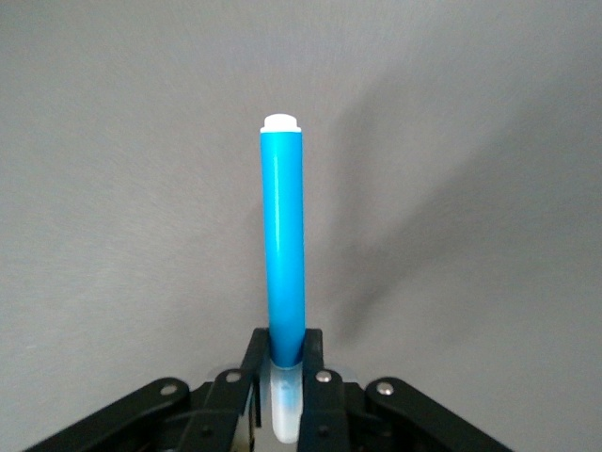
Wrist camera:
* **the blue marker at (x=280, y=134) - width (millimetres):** 14
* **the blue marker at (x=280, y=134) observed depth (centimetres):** 13
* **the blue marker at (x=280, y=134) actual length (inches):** 4
